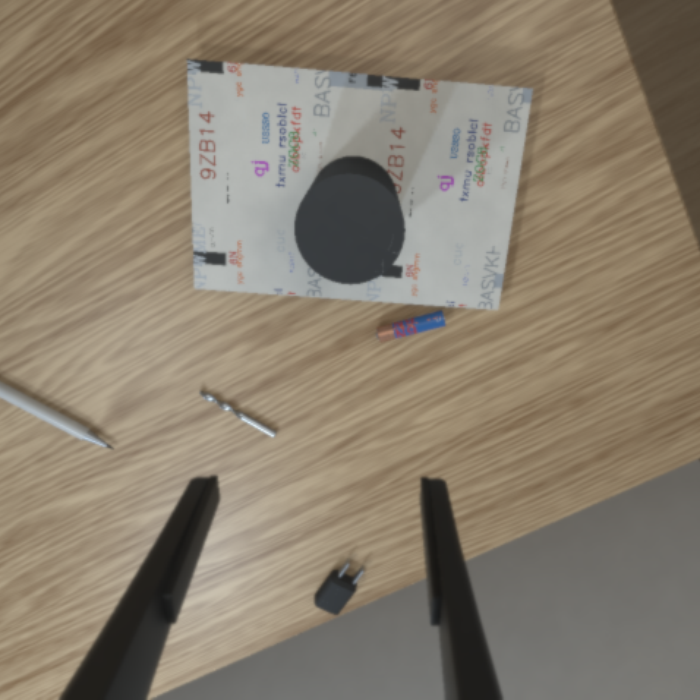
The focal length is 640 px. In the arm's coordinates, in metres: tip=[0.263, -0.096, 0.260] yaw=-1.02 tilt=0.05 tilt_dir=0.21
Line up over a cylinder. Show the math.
Cylinder: pixel (350, 221)
Where the gripper would land: (350, 238)
Error right in the image: about 0.000 m
Error up in the image: about 0.007 m
Image right, in the arm's axes = (cos(yaw), sin(yaw)) = (cos(-1.02), sin(-1.02)) = (0.523, -0.852)
Image up, in the arm's axes = (-sin(yaw), cos(yaw)) = (0.852, 0.523)
Move = error right * image right + error up * image up = 0.000 * (0.523, -0.852) + 0.007 * (0.852, 0.523) = (0.006, 0.004) m
Target = tip + move = (0.263, -0.096) + (0.006, 0.004) = (0.269, -0.092) m
Length of the move = sqrt(0.006^2 + 0.004^2) = 0.007 m
Lined up to begin with (within 0.02 m)? 0.007 < 0.02, so yes
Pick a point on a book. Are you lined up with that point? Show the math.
Book: pixel (378, 120)
Where the gripper would land: (350, 238)
Error right in the image: about 0.013 m
Error up in the image: about 0.048 m
Image right, in the arm's axes = (cos(yaw), sin(yaw)) = (cos(-1.02), sin(-1.02)) = (0.523, -0.852)
Image up, in the arm's axes = (-sin(yaw), cos(yaw)) = (0.852, 0.523)
Move = error right * image right + error up * image up = 0.013 * (0.523, -0.852) + 0.048 * (0.852, 0.523) = (0.048, 0.014) m
Target = tip + move = (0.263, -0.096) + (0.048, 0.014) = (0.311, -0.082) m
Length of the move = sqrt(0.048^2 + 0.014^2) = 0.050 m
Lined up (within 0.02 m)? 0.050 >= 0.02, so no
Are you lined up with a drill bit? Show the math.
Drill bit: pixel (240, 415)
Where the gripper would land: (350, 238)
Error right in the image: about -0.079 m
Error up in the image: about -0.143 m
Image right, in the arm's axes = (cos(yaw), sin(yaw)) = (cos(-1.02), sin(-1.02)) = (0.523, -0.852)
Image up, in the arm's axes = (-sin(yaw), cos(yaw)) = (0.852, 0.523)
Move = error right * image right + error up * image up = -0.079 * (0.523, -0.852) + (-0.143) * (0.852, 0.523) = (-0.163, -0.007) m
Target = tip + move = (0.263, -0.096) + (-0.163, -0.007) = (0.100, -0.103) m
Length of the move = sqrt((-0.163)^2 + (-0.007)^2) = 0.163 m
Lined up (within 0.02 m)? 0.163 >= 0.02, so no
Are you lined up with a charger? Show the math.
Charger: pixel (337, 589)
Where the gripper would land: (350, 238)
Error right in the image: about -0.015 m
Error up in the image: about -0.285 m
Image right, in the arm's axes = (cos(yaw), sin(yaw)) = (cos(-1.02), sin(-1.02)) = (0.523, -0.852)
Image up, in the arm's axes = (-sin(yaw), cos(yaw)) = (0.852, 0.523)
Move = error right * image right + error up * image up = -0.015 * (0.523, -0.852) + (-0.285) * (0.852, 0.523) = (-0.251, -0.136) m
Target = tip + move = (0.263, -0.096) + (-0.251, -0.136) = (0.012, -0.232) m
Length of the move = sqrt((-0.251)^2 + (-0.136)^2) = 0.285 m
Lined up (within 0.02 m)? 0.285 >= 0.02, so no
